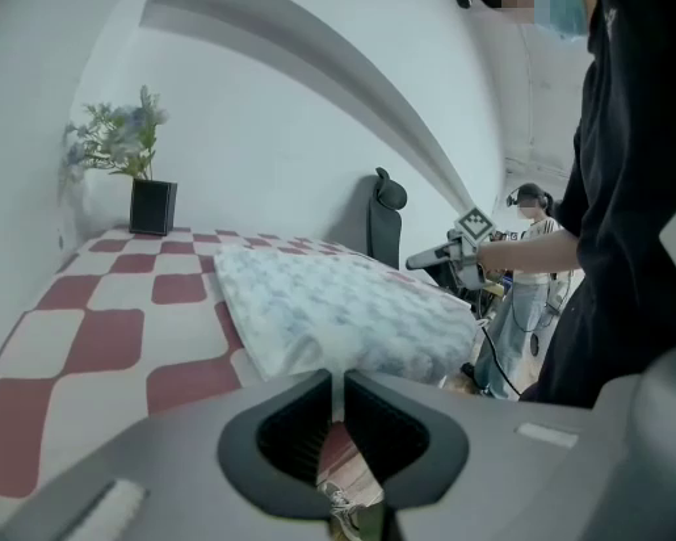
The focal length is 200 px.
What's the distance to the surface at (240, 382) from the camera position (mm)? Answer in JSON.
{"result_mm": 126}

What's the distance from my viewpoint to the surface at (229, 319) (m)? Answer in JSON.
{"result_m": 0.183}

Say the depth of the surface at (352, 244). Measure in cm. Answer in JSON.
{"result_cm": 106.9}

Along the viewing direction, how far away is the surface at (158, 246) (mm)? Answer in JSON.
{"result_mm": 300}

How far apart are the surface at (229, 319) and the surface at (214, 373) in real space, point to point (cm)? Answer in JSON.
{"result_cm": 6.9}

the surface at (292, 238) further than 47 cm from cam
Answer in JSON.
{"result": true}

